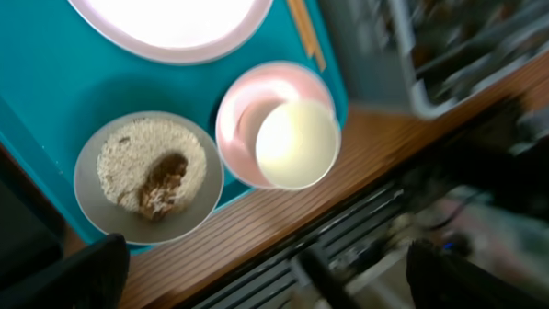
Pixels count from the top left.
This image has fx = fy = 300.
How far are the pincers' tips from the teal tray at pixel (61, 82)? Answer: Something like 0.252 m.
